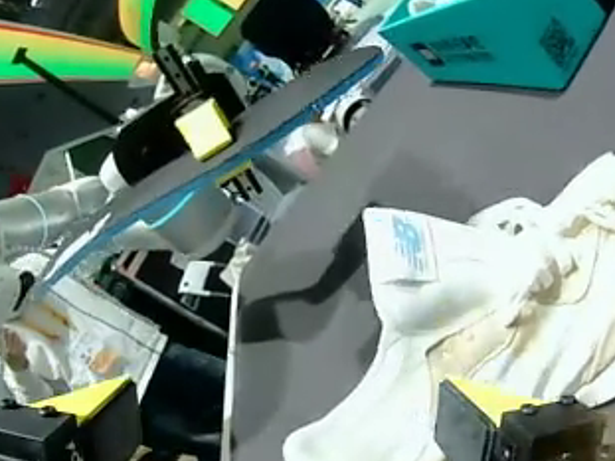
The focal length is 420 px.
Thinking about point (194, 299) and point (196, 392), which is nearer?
point (196, 392)

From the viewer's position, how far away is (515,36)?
0.359 meters

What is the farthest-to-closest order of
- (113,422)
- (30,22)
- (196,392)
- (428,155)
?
(30,22)
(196,392)
(428,155)
(113,422)

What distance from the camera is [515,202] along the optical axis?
0.215 meters

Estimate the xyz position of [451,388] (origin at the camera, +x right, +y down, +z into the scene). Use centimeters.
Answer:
(4.1, 4.4, 10.8)

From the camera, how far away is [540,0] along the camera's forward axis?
1.098 ft

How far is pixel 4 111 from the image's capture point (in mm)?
5571

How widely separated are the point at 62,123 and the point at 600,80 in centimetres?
771.7

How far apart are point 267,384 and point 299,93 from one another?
1.509ft

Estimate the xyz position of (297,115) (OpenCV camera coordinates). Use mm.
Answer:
(-4, -53, 188)

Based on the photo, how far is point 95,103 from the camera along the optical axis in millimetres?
6554

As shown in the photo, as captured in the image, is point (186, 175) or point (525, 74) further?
point (525, 74)

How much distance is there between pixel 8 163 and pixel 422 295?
7.737m

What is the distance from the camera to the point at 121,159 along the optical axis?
30.4 cm

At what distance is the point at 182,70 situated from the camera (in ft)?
0.908

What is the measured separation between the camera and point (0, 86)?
17.723 feet

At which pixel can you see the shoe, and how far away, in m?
(536,293), 0.187 m

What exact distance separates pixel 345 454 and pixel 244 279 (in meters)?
0.810
